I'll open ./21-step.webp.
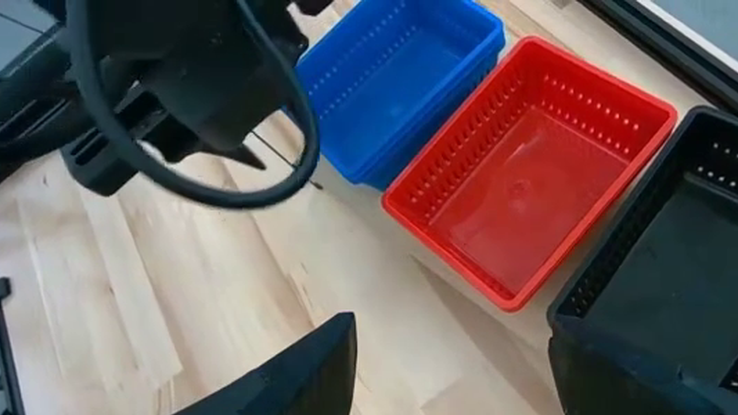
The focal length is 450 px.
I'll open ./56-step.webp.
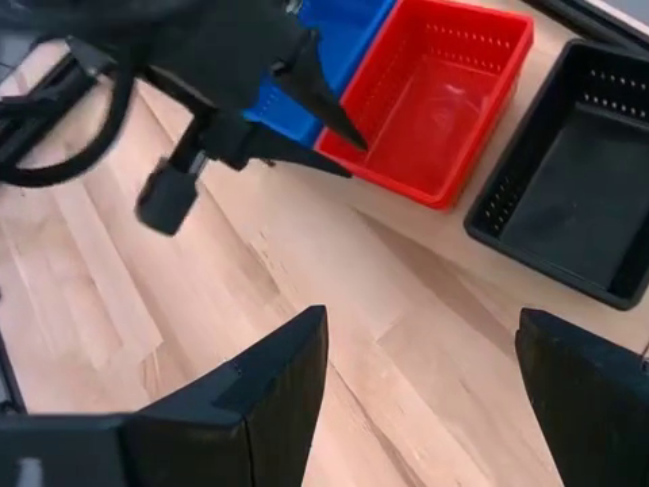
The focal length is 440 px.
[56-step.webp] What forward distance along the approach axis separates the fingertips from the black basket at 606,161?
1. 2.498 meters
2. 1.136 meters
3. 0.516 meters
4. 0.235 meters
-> 4
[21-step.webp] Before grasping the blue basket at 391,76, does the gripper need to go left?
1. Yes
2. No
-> 1
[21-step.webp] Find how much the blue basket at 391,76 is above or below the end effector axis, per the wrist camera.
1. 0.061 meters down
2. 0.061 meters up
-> 2
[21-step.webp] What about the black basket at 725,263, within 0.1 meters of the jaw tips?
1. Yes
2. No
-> 2
